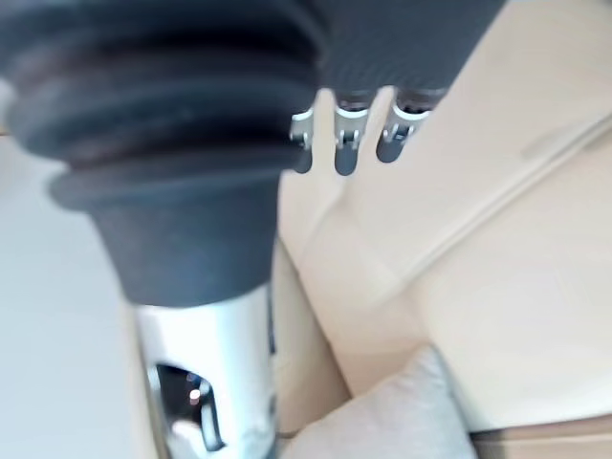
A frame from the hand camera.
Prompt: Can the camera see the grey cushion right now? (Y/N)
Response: Y

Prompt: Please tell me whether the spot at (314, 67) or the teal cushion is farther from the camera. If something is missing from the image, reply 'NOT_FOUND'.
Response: NOT_FOUND

